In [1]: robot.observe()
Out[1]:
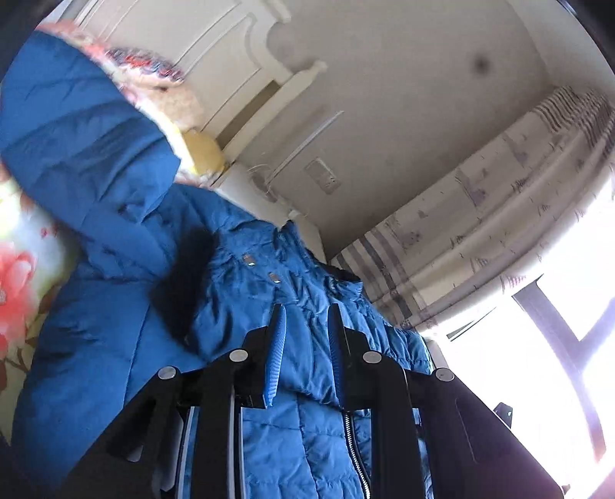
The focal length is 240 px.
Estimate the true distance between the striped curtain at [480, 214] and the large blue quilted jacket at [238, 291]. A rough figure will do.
That's roughly 96 centimeters.
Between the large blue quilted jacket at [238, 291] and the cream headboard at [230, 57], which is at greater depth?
The cream headboard is deeper.
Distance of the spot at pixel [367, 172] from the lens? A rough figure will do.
Approximately 108 centimeters.
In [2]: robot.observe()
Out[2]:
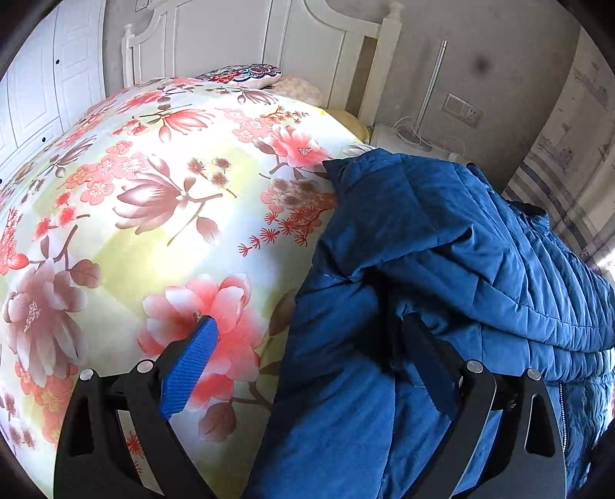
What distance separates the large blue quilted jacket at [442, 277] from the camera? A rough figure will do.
Depth: 11 centimeters.
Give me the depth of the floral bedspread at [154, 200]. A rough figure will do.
Roughly 14 centimeters.
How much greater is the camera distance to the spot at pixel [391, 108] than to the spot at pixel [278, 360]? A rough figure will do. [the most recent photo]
The gap is 71 centimeters.
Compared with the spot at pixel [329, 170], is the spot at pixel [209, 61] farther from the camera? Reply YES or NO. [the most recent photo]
YES.
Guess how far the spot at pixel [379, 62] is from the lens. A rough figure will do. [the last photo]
68 centimeters.
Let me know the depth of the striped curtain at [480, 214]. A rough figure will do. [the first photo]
Maybe 77 centimeters.
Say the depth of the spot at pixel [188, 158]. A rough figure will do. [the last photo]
17 centimeters, roughly.
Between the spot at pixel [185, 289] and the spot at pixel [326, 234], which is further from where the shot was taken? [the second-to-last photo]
I'd go with the spot at pixel [326, 234].
